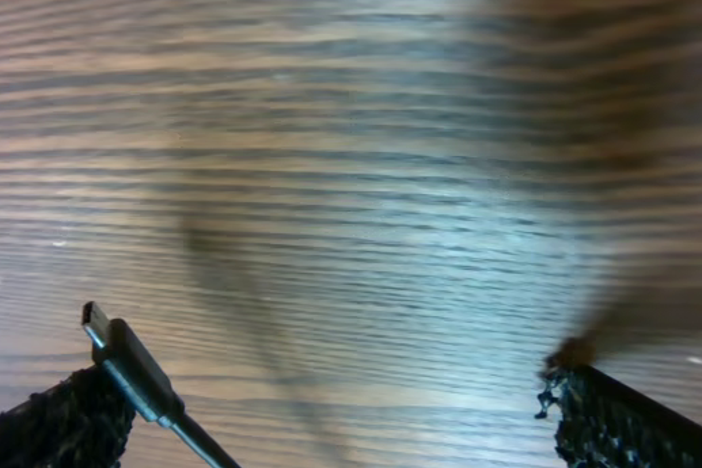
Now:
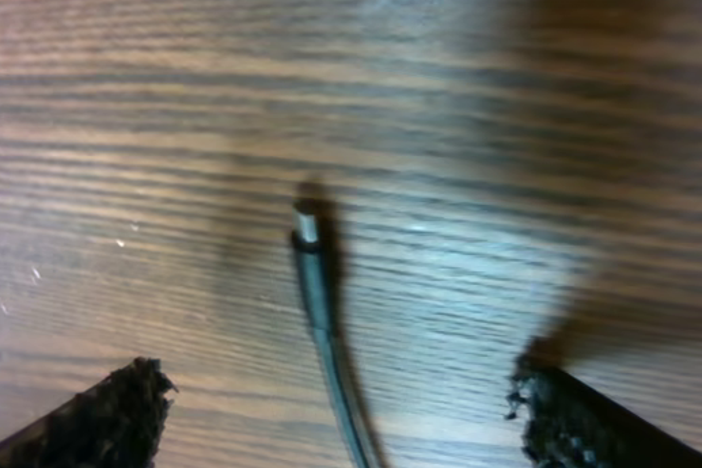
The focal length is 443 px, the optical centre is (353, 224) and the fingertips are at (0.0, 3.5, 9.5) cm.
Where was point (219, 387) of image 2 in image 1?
[179, 372]
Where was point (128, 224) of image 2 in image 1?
[58, 225]
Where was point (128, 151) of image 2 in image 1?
[40, 156]
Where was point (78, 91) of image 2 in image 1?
out of view
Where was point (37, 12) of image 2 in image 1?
out of view
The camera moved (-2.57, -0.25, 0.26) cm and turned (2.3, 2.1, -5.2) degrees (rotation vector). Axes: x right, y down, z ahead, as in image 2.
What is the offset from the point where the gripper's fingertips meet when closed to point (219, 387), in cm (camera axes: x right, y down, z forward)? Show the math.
In image 1: (179, 372)
Lens distortion: small
Without the rotation = (179, 372) rotated by (-2.3, -2.1, 5.2) degrees = (143, 377)
Parallax in x = 143 - 219 = -76 px
Pixels from centre = 143 - 353 = -210 px
Depth = (focal length * move right - pixels from centre * move ahead) / parallax = (443 * (-2.57) - (-210) * 0.26) / (-76) = (-1138.51 - (-54.6)) / (-76) = -1083.91 / (-76) = 14.3 cm
Right of the camera = (x - centre x) * depth / focal length = (219 - 353) * 14.3 / 443 = -4.3 cm
Down from the camera = (y - centre y) * depth / focal length = (387 - 224) * 14.3 / 443 = 5.3 cm
From the fingertips = (right, down, depth) - fingertips = (-4.3, 5.3, 14.3) - (0.0, 3.5, 9.5) = (-4.3, 1.8, 4.8) cm
Between the fingers? no
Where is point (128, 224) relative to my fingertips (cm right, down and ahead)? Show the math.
In image 1: (58, 225)
Lens distortion: small
Without the rotation = (58, 225) rotated by (-2.3, -2.1, 5.2) degrees = (34, 215)
Parallax in x = 34 - 128 = -94 px
Pixels from centre = 34 - 353 = -319 px
Depth = (focal length * move right - pixels from centre * move ahead) / parallax = (443 * (-2.57) - (-319) * 0.26) / (-94) = (-1138.51 - (-82.94)) / (-94) = -1055.57 / (-94) = 11.2 cm
Right of the camera = (x - centre x) * depth / focal length = (128 - 353) * 11.2 / 443 = -5.7 cm
Down from the camera = (y - centre y) * depth / focal length = (224 - 224) * 11.2 / 443 = 0.0 cm
From the fingertips = (right, down, depth) - fingertips = (-5.7, 0.0, 11.2) - (0.0, 3.5, 9.5) = (-5.7, -3.5, 1.7) cm
Between the fingers? no
